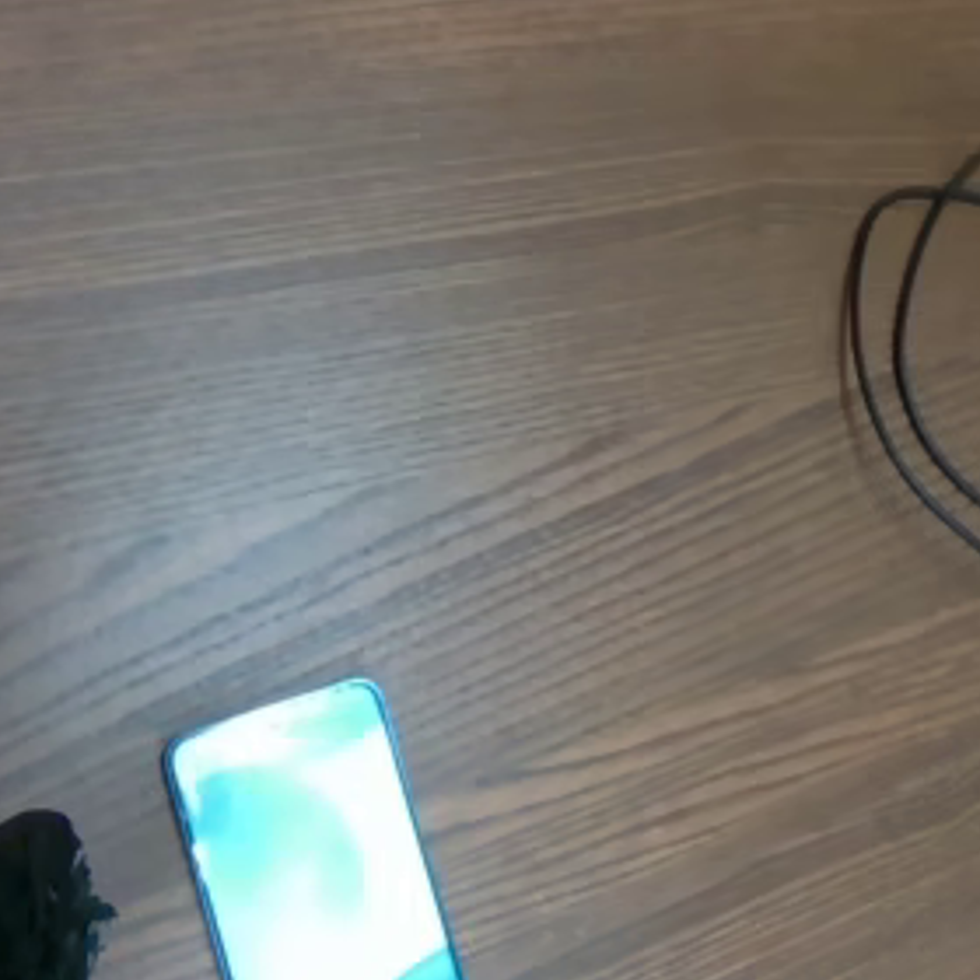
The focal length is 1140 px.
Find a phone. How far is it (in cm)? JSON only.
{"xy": [330, 929], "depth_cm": 39.3}
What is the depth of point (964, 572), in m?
0.563
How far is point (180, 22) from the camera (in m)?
0.440
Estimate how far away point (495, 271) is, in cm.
48.0
